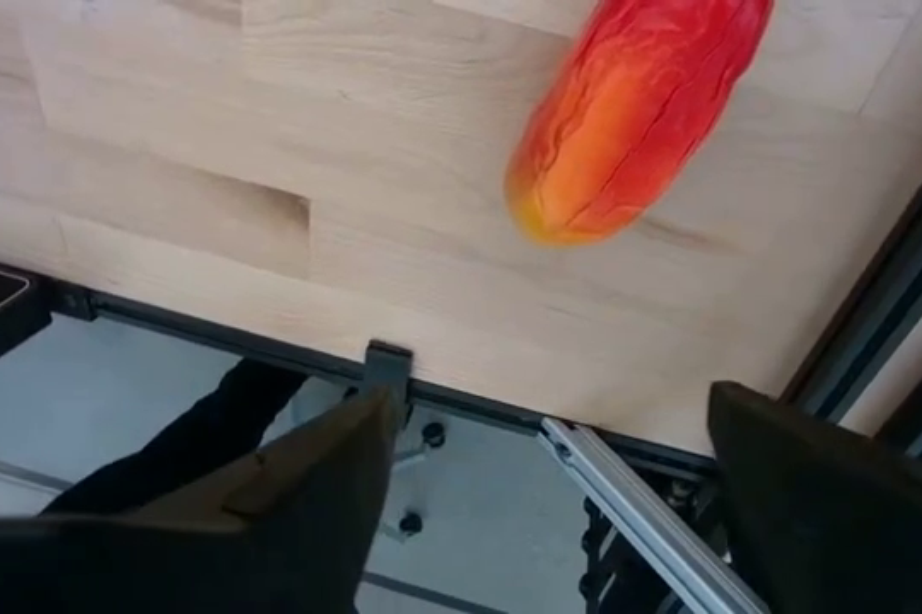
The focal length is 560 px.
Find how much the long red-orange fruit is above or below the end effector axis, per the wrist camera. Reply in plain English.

For the arm to point straight at the long red-orange fruit, its up/down shift in the gripper's own frame is 0.051 m up.

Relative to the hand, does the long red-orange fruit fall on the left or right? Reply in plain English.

Relative to the end effector, the long red-orange fruit falls on the right.

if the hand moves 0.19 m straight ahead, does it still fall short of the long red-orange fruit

Nope

